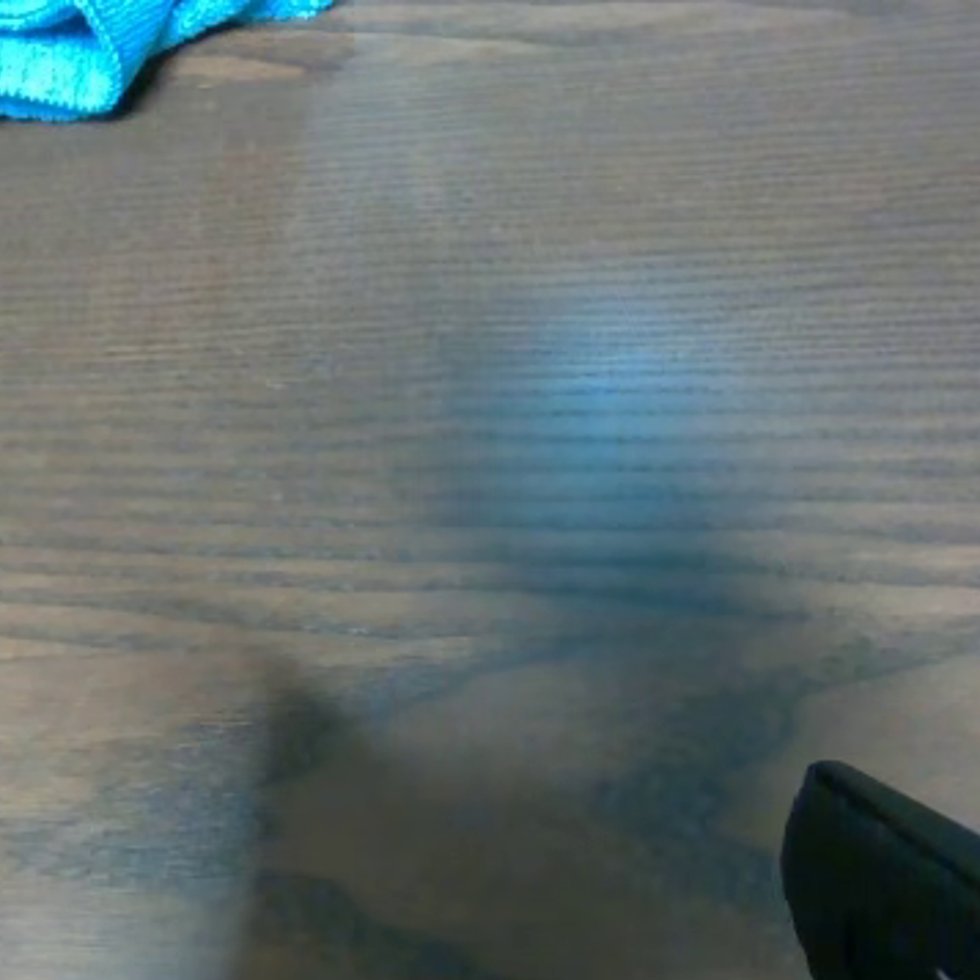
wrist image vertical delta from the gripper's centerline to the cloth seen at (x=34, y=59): 7 centimetres up
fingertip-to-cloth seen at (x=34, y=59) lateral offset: 9 centimetres to the left
